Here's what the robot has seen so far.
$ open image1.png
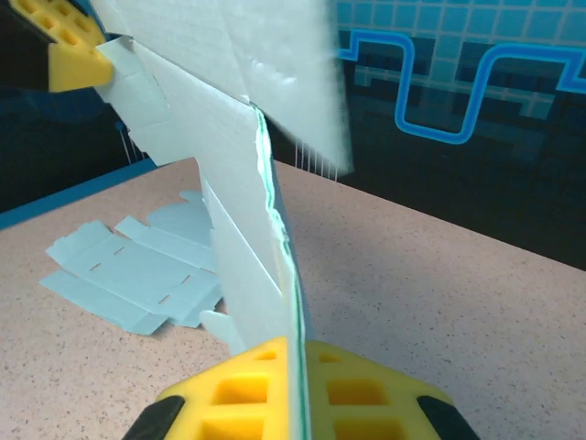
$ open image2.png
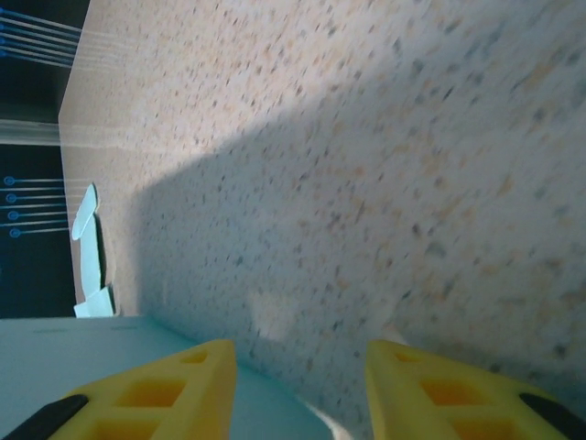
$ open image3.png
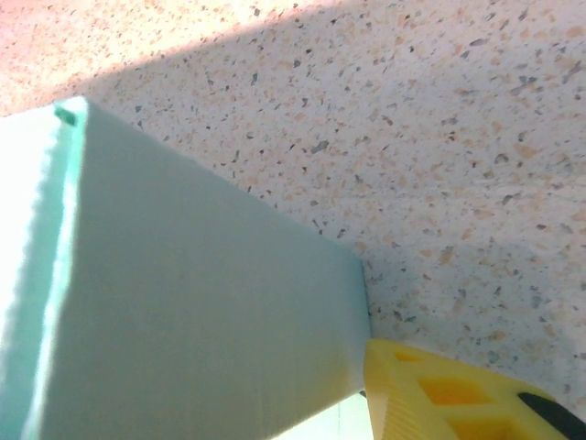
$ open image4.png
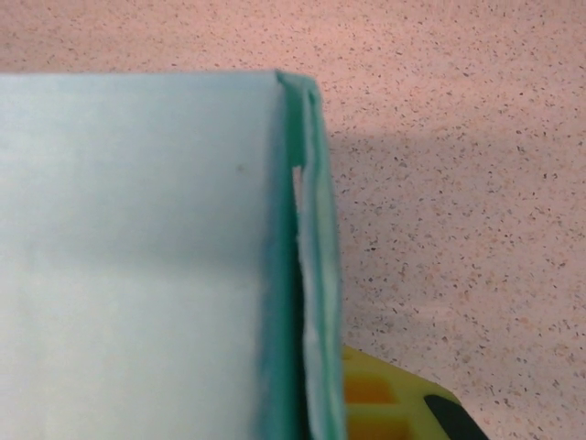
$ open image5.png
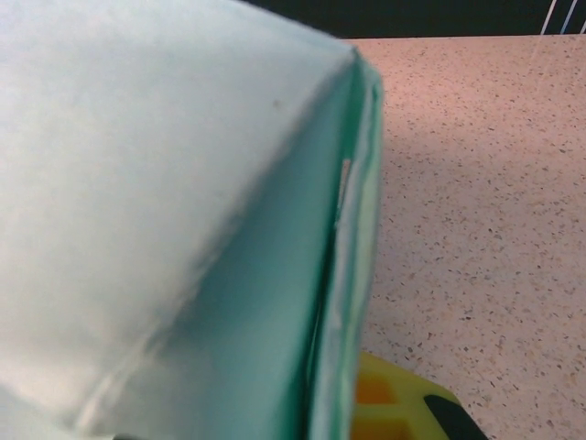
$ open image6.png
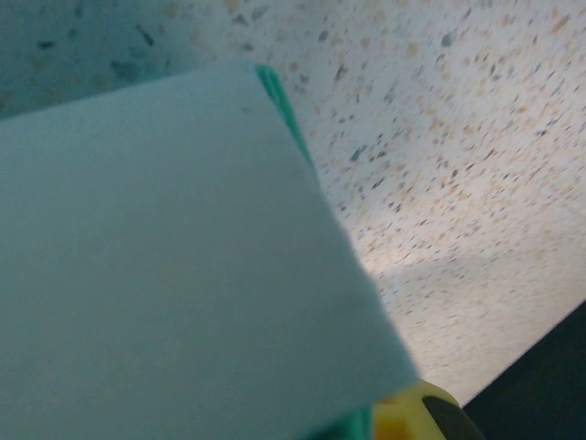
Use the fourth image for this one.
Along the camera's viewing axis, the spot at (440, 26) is 319 millimetres out.
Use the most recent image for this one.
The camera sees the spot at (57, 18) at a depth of 57 millimetres.
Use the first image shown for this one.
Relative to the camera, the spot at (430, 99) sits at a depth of 579 millimetres.
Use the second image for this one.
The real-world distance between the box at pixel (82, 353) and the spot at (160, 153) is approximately 133 millimetres.
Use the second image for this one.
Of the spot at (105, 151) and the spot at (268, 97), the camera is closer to the spot at (268, 97).
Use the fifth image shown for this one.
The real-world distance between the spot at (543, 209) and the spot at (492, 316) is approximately 100 millimetres.
